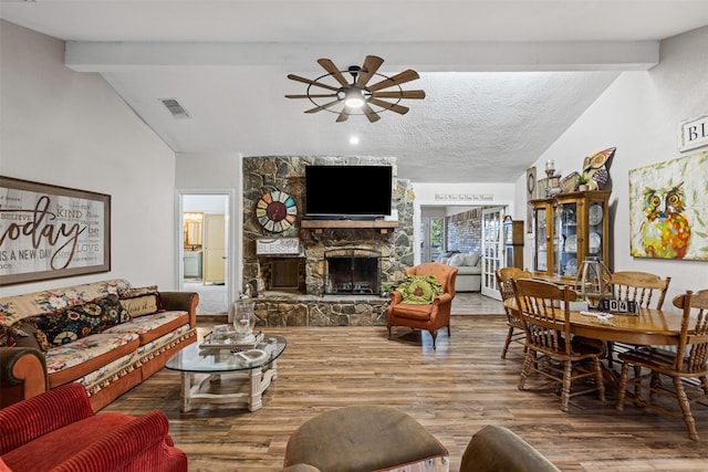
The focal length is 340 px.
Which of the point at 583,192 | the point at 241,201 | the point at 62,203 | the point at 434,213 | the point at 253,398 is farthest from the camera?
the point at 434,213

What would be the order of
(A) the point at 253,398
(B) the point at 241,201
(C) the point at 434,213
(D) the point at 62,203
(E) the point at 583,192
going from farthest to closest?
(C) the point at 434,213, (B) the point at 241,201, (E) the point at 583,192, (D) the point at 62,203, (A) the point at 253,398

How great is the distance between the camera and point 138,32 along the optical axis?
2979 millimetres

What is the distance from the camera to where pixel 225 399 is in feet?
8.41

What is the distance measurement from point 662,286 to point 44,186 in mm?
5559

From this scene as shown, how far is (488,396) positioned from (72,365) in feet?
10.1

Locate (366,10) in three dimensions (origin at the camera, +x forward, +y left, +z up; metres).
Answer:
(2.66, -0.10, 1.76)

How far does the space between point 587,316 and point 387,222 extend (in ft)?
9.82

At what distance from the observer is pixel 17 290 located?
287 cm

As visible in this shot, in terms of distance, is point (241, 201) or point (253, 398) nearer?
point (253, 398)

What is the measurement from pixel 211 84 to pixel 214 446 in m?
3.59

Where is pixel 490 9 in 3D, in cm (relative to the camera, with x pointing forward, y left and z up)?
(263, -105, 175)

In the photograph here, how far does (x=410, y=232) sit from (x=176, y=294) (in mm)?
3721

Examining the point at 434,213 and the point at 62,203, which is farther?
the point at 434,213

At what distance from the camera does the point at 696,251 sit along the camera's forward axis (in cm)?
297

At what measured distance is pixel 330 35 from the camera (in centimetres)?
303

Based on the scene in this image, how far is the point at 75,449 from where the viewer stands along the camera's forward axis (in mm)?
1401

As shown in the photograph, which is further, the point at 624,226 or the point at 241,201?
the point at 241,201

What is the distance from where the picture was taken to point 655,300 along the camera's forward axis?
3.45 metres

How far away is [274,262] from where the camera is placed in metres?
5.55

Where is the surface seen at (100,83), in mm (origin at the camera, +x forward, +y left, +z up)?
(3725, 2773, 1667)

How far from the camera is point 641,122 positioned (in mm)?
3561

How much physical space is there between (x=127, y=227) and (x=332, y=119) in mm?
2915
